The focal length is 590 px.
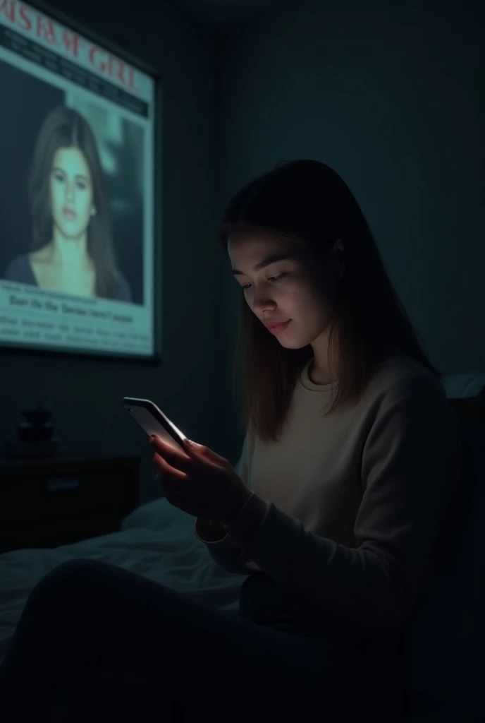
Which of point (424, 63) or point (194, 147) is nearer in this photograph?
point (424, 63)

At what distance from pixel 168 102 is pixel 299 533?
3.09 m

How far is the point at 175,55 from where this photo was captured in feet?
10.9

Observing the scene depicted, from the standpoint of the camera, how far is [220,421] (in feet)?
11.7

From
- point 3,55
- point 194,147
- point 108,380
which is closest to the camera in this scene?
point 3,55

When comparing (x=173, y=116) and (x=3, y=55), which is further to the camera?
(x=173, y=116)

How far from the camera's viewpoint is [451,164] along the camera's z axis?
2.63m

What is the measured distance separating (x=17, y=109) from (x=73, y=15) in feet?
2.00

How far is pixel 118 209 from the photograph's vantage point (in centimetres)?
293

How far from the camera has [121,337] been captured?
9.57 feet

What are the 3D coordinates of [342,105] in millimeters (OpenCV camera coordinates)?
(507, -1290, 3000)

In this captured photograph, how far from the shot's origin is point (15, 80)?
2.44 meters

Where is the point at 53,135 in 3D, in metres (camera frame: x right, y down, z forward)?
(-0.82, -0.98, 2.59)

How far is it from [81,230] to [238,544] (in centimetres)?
211

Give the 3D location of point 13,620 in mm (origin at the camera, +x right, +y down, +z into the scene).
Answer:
(-410, 462, 1062)

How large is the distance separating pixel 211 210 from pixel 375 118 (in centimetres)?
112

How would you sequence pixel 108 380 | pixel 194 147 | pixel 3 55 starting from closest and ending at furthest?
pixel 3 55, pixel 108 380, pixel 194 147

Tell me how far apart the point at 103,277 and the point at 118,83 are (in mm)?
993

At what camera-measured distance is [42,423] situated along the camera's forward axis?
7.45 ft

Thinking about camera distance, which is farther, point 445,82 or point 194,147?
point 194,147

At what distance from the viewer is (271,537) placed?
70 cm

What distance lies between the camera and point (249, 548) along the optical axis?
70 cm

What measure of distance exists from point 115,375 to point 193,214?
1.12 metres
